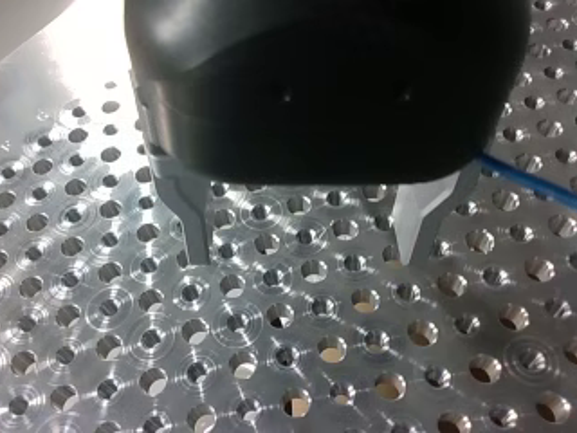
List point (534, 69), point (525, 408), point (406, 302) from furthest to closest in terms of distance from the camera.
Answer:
point (534, 69) → point (406, 302) → point (525, 408)

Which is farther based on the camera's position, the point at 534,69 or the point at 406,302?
the point at 534,69

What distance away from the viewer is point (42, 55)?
262 millimetres

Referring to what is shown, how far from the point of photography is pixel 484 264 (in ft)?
0.598

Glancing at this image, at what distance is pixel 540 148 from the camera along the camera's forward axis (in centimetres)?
20.8

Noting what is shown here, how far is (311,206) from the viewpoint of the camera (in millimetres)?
201

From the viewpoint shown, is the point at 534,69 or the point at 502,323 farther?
the point at 534,69

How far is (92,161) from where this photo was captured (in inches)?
8.71

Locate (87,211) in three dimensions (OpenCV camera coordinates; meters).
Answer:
(-0.077, -0.002, 0.207)

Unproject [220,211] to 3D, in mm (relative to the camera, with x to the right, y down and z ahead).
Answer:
(-25, -2, 203)

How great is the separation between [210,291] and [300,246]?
35 millimetres

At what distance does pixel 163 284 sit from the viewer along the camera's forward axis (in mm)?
187

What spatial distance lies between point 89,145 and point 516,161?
16.8 centimetres

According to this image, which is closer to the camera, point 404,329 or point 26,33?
point 404,329

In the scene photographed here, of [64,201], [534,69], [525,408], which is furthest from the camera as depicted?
[534,69]

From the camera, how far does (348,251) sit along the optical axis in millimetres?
188

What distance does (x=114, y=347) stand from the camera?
0.176 metres

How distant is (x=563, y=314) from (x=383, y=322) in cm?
5.4

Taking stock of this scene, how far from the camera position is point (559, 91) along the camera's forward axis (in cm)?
22.4

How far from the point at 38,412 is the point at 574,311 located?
0.548 feet

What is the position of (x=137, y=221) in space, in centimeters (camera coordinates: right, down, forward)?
(-5.6, 0.2, 20.3)

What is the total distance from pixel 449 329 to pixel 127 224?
0.389ft
